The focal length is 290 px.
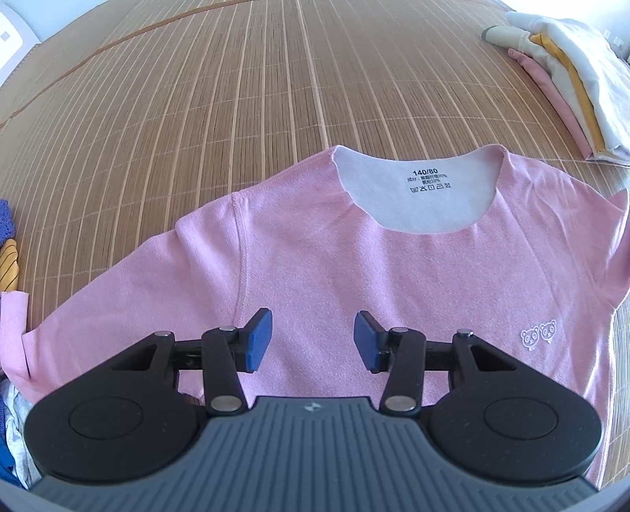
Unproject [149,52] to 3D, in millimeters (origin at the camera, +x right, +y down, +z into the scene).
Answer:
(-273, -322, 342)

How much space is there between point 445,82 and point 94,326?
41.6cm

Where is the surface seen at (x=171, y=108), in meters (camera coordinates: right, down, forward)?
(-0.161, -0.157, 0.272)

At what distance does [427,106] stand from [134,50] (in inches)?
19.49

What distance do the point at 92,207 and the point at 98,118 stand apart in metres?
0.162

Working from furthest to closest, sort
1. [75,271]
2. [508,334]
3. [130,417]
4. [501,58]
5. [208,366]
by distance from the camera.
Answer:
[501,58], [75,271], [508,334], [208,366], [130,417]

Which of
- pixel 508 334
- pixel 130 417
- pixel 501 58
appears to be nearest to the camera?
pixel 130 417

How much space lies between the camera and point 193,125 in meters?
0.257

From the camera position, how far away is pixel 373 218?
0.200 metres

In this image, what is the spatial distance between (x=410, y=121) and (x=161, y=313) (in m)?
0.260

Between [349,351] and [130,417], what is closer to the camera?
[130,417]

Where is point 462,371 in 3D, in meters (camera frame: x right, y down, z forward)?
(0.040, 0.034, 0.070)

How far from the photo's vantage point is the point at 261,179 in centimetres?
22.6

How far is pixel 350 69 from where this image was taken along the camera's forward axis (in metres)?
0.274

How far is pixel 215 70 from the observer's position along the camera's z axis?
292mm

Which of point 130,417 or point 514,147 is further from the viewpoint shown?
point 514,147

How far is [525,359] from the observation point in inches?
6.44

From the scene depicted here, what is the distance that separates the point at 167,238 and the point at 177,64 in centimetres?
27.2

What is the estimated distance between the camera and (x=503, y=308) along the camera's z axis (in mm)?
175

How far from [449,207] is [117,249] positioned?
27.1 centimetres

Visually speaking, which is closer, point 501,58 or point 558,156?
point 558,156

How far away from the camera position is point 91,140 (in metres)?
0.272

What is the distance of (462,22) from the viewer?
1.091 ft
